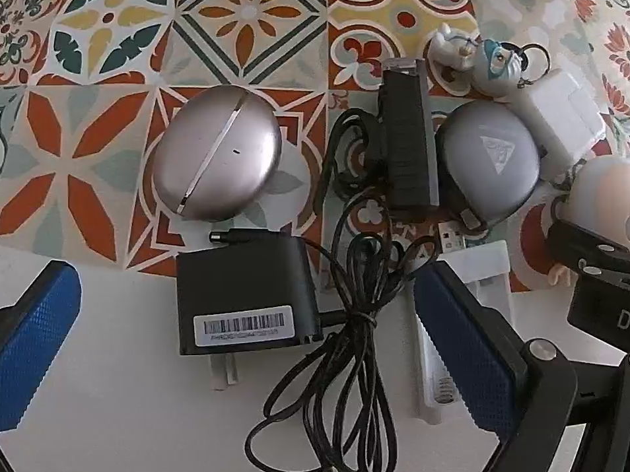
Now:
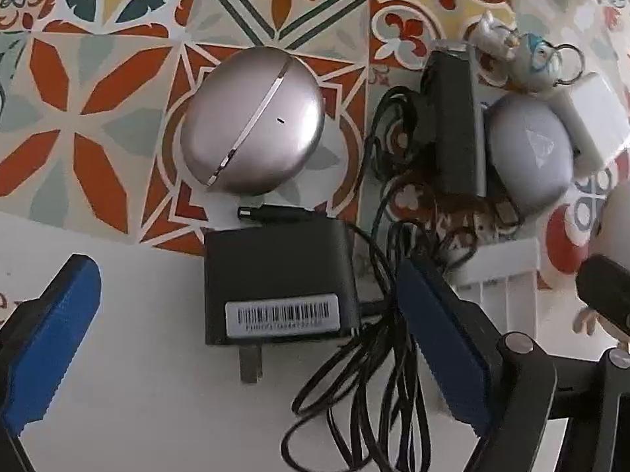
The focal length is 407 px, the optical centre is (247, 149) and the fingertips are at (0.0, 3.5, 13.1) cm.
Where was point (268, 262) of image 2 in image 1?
[228, 278]
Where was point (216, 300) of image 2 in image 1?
[186, 314]
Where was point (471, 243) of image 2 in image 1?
[432, 251]
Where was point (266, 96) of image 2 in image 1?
[223, 129]
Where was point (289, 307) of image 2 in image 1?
[248, 318]
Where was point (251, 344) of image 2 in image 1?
[220, 353]
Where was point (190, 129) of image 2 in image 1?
[161, 165]
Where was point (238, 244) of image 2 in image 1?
[201, 264]
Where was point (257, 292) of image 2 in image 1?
[220, 306]
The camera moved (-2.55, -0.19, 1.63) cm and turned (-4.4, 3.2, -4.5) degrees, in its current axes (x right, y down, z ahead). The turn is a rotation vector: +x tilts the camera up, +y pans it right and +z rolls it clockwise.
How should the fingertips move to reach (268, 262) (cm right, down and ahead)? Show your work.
Match in image 1: (228, 278)
Lens distortion: small
Without the rotation = (228, 278) rotated by (4.4, -3.2, 4.5) degrees = (197, 242)
Disparity in x = 197 - 268 = -71 px
Pixels from centre = 197 - 247 = -50 px
Depth = (focal length × move right - pixels from centre × move ahead) / disparity = (407 × (-2.55) - (-50) × 1.63) / (-71) = (-1037.85 - (-81.5)) / (-71) = -956.35 / (-71) = 13.5 cm
Right of the camera ≈ 0.7 cm
Down from the camera ≈ 3.9 cm
From the fingertips = (right, down, depth) - fingertips = (0.7, 3.9, 13.5) - (0.0, 3.5, 13.1) = (0.7, 0.4, 0.4) cm
Would closing now pinch that exact spot? yes
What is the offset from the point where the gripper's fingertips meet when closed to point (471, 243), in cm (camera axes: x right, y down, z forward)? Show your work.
Match in image 1: (432, 251)
Lens distortion: too large to triangulate
Depth ≈ 15.5 cm
Right of the camera ≈ 9.8 cm
Down from the camera ≈ 4.1 cm
From the fingertips = (right, down, depth) - fingertips = (9.8, 4.1, 15.5) - (0.0, 3.5, 13.1) = (9.8, 0.6, 2.4) cm
Would closing now pinch that exact spot? no
